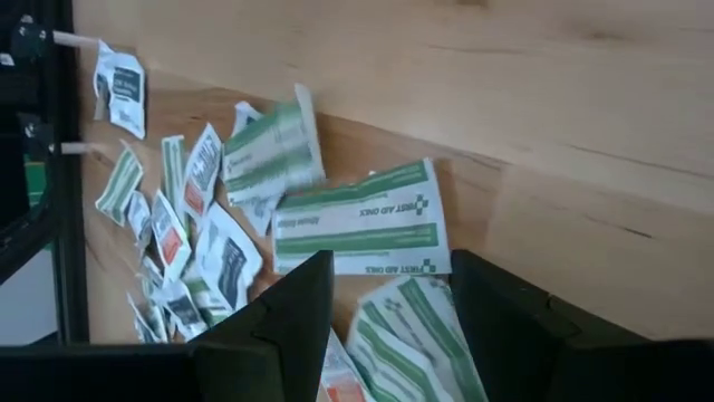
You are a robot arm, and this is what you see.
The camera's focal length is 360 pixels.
Operator: In standard pixel coordinates, does the packet near x=373, y=219 have a smaller x-coordinate than the green-and-white strip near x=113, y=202?
Robot: no
Operator: If the image gets a direction arrow showing which way the green-and-white strip must move to reach the gripper, does it point left or right?
Robot: right
Operator: If a flash went off at the camera, which object would its light reach first, the green-and-white strip or the packet near x=373, y=219?
Robot: the packet
Operator: Should the photographer's focus distance for the green-and-white strip be set nearer or farther compared with that for the packet near x=373, y=219?
Robot: farther
